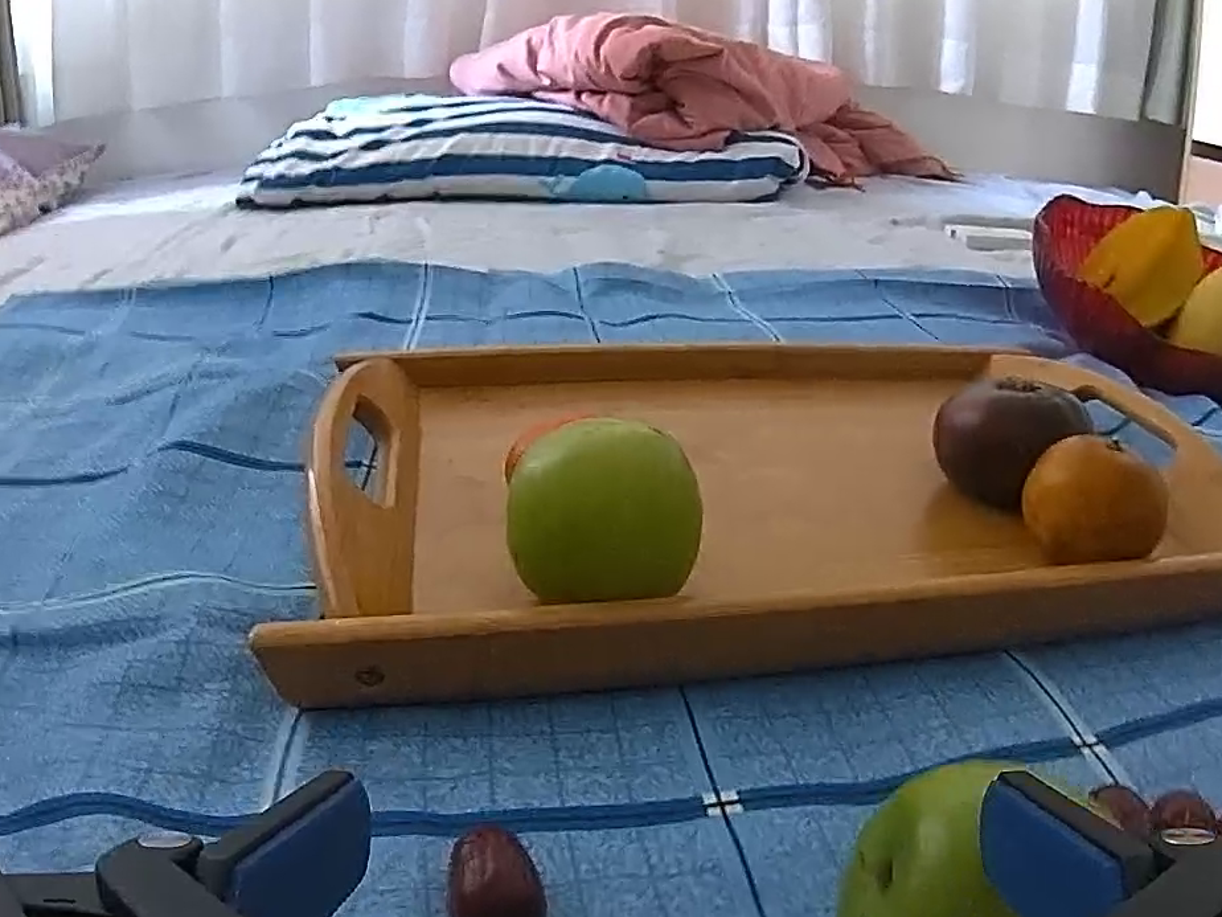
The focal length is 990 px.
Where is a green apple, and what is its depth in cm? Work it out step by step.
Position in the image: (601, 507)
Edges: (505, 510), (702, 510)
Span in pixels = 702 - 505 = 197 px
True span ≈ 5.7 cm
Distance from the camera = focal length * true span / span in pixels = 990 * 5.7 / 197 = 28.6 cm
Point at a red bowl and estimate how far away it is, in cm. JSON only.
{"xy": [1083, 274], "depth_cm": 63.4}
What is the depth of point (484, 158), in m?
1.096
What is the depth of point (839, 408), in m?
0.476
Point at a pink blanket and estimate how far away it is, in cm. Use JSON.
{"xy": [661, 77], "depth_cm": 112.4}
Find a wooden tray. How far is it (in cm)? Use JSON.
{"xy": [754, 650], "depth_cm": 27.9}
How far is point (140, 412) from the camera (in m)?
0.423
